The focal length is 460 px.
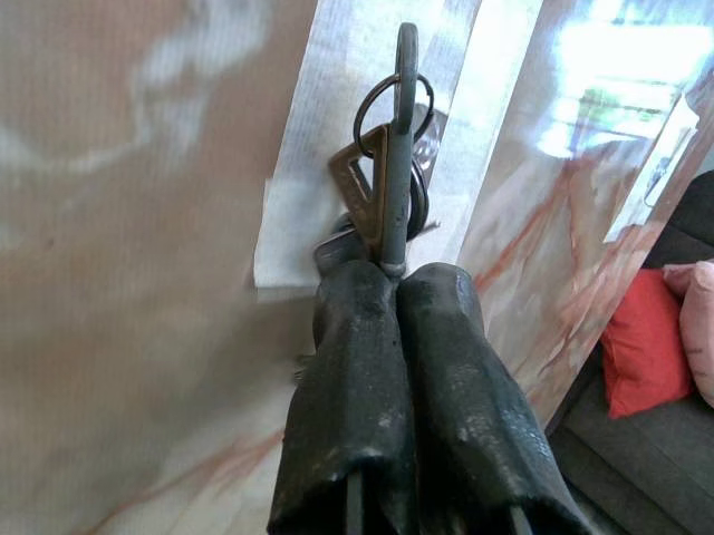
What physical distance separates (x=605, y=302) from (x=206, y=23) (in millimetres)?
471

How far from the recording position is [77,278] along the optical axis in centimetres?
8.5

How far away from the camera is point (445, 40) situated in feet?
0.385

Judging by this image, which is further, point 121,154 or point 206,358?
point 206,358

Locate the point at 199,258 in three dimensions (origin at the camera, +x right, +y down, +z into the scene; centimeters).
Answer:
(-3.6, -0.3, 10.1)

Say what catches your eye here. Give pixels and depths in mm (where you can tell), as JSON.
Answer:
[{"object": "keys", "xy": [385, 177], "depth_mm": 101}, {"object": "hook", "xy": [430, 133]}]

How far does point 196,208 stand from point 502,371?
0.068 metres

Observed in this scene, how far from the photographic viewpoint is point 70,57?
69 mm

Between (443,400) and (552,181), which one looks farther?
(552,181)

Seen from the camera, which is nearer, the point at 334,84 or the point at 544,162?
the point at 334,84

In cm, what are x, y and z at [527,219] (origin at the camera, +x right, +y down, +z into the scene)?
(8.2, -2.5, 21.6)

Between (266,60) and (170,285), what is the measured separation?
52mm

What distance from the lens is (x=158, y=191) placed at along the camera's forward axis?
87mm

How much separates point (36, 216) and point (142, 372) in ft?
0.147

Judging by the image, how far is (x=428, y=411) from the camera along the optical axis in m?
0.060

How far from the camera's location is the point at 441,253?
17.2 centimetres

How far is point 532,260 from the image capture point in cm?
24.8

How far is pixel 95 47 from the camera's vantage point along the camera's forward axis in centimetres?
7.0
